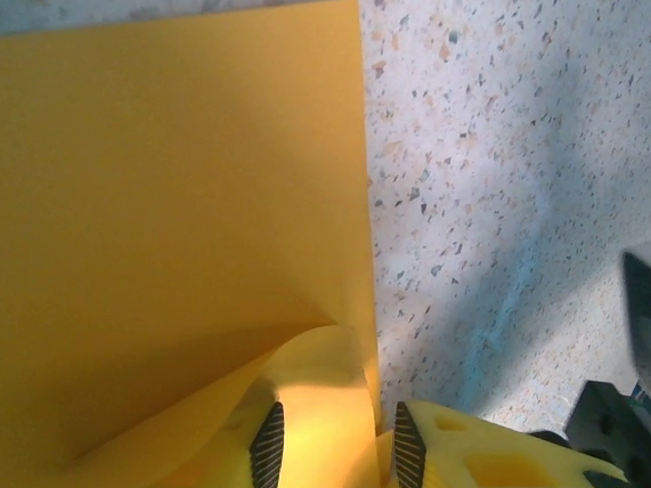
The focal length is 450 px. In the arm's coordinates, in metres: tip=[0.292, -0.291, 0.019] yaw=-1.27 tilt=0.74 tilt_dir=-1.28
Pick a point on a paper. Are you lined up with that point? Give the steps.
Paper: pixel (160, 213)
Spot straight below the gripper: (315, 403)
Gap right in the image: about -0.025 m
Gap up in the image: about 0.051 m
Image right, in the arm's axes = (cos(yaw), sin(yaw)) = (cos(-1.27), sin(-1.27)) = (0.296, -0.955)
Image up, in the arm's axes = (-sin(yaw), cos(yaw)) = (0.955, 0.296)
Move = gap right * image right + gap up * image up = -0.025 * (0.296, -0.955) + 0.051 * (0.955, 0.296) = (0.041, 0.039) m
New position = tip + move = (0.292, -0.291) + (0.041, 0.039) = (0.333, -0.252) m
Length of the move = sqrt(0.041^2 + 0.039^2) = 0.057 m
Lined up (within 0.02 m)? 0.057 >= 0.02, so no
